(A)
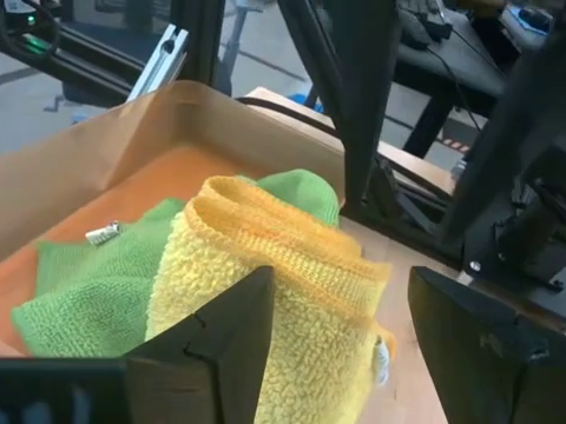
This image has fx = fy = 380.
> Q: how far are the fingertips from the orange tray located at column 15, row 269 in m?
Around 0.238m to the orange tray located at column 15, row 269.
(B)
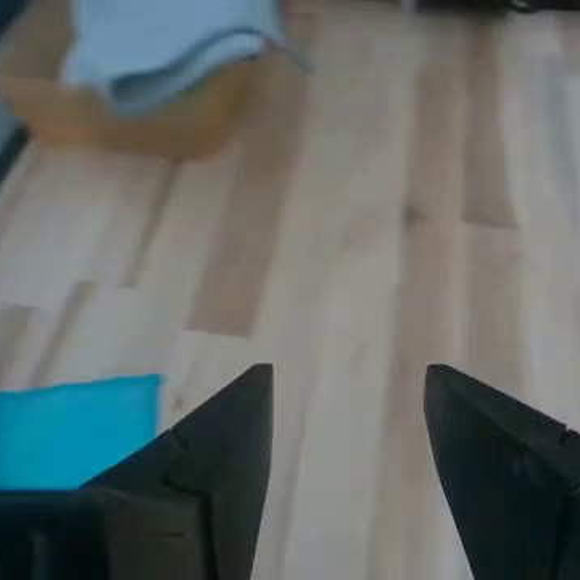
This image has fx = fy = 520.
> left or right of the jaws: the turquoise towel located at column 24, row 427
Left!
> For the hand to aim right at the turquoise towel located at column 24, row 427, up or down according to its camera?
I'd say down.
